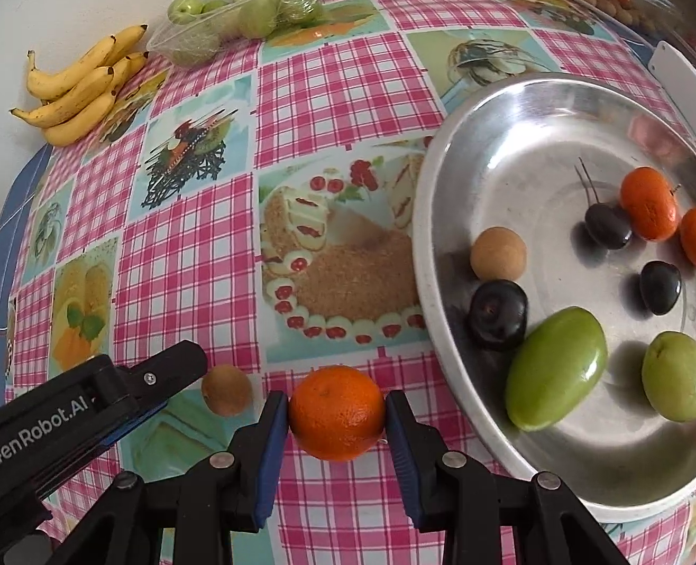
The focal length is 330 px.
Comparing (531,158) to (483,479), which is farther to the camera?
(531,158)

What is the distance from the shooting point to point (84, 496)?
0.15 m

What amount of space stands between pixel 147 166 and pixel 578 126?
0.33m

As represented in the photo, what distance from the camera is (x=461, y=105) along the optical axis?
139 mm

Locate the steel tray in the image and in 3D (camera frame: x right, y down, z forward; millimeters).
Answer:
[509, 127], at (90, -89, 151)

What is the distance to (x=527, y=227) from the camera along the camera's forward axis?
14.9 centimetres

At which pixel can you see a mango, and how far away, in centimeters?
[556, 369], 9.9 centimeters

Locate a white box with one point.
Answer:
(695, 95)

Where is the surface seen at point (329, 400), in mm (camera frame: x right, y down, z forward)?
(-6, 40, 105)

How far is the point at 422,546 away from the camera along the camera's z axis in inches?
4.43

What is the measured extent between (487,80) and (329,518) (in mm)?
287

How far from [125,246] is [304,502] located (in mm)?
222

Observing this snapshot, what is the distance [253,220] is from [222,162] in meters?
0.06

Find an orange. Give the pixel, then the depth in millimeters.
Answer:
[337, 411], 104 millimeters

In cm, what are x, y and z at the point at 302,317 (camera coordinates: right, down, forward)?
(-2.3, 1.7, 16.1)

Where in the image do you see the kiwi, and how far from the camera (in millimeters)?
(226, 390), 137 millimeters

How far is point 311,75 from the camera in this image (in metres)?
0.22

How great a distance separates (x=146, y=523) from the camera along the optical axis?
4.7cm

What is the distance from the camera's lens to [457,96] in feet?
0.60

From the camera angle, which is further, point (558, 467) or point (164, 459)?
point (164, 459)

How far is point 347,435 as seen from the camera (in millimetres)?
102

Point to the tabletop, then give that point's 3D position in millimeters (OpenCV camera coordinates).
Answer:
(187,260), at (-102, -16, 189)

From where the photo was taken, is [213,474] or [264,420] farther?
[264,420]
